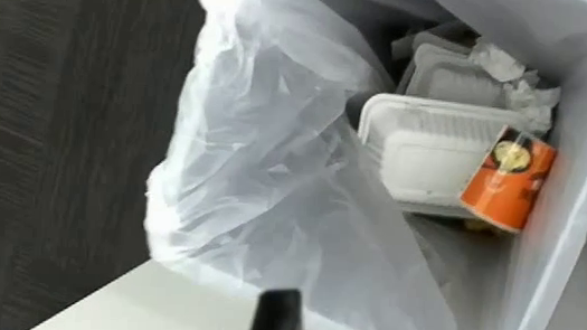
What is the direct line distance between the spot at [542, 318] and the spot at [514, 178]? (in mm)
311 mm.

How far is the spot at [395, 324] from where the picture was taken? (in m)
0.750 m.

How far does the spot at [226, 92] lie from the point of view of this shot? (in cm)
76.0 cm.

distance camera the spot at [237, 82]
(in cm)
76.0 cm.

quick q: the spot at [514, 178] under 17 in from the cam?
No.

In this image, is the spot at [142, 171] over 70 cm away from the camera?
Yes.

